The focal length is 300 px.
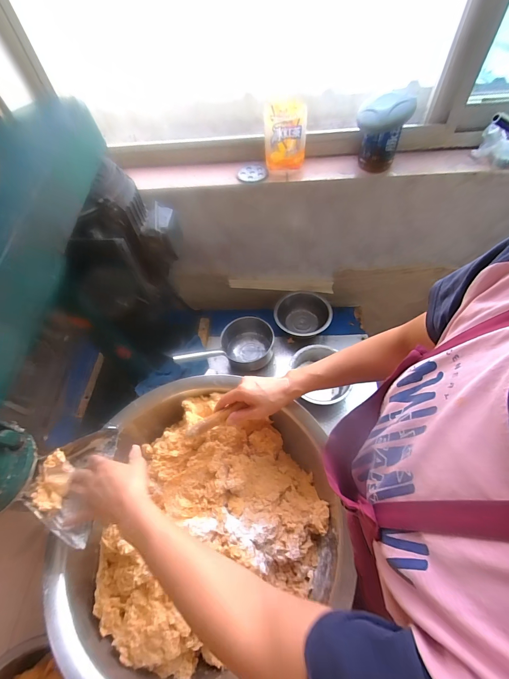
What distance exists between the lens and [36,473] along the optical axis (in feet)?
1.54

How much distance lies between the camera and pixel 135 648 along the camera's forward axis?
1.349ft

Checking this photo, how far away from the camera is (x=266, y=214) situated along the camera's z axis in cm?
80.4

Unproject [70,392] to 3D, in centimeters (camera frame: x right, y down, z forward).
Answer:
(-54.0, 15.6, 89.4)

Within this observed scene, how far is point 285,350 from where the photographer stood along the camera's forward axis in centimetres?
101.0

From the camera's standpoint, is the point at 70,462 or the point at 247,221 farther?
the point at 247,221

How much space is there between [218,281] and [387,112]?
0.63 metres

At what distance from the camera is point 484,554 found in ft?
0.54

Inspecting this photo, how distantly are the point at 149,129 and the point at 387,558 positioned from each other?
1.05 meters

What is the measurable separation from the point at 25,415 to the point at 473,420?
1070 millimetres

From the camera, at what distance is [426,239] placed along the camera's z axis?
2.933 ft

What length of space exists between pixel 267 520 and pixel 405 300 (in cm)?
93.1

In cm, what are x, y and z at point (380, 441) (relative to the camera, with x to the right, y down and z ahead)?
(11.7, 9.4, 28.0)

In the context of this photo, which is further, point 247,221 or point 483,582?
point 247,221

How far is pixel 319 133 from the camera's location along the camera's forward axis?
776mm

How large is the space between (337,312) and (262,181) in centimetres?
48.5

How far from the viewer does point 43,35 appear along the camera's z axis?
64.8 centimetres

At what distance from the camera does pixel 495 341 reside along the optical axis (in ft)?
0.71

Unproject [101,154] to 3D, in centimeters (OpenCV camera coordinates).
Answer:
(-30.6, -37.1, 61.0)

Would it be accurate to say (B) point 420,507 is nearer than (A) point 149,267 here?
Yes

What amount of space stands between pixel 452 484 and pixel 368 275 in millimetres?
954

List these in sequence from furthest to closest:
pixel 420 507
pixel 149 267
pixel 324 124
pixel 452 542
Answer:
pixel 324 124
pixel 149 267
pixel 420 507
pixel 452 542

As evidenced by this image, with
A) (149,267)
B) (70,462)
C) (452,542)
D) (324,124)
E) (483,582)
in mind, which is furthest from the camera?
(324,124)
